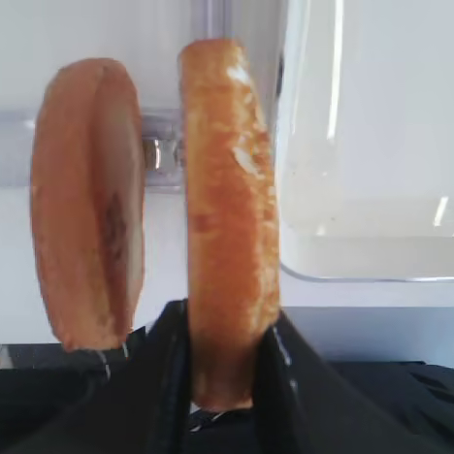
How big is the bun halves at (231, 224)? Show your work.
Physical size ≈ 7.9 cm
Edges: (224, 38), (239, 408)
Size in the image = √((239 − 224)² + (408 − 38)²) = 370 px
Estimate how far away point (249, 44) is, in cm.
18.9
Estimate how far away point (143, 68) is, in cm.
19.3
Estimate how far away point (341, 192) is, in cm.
22.5
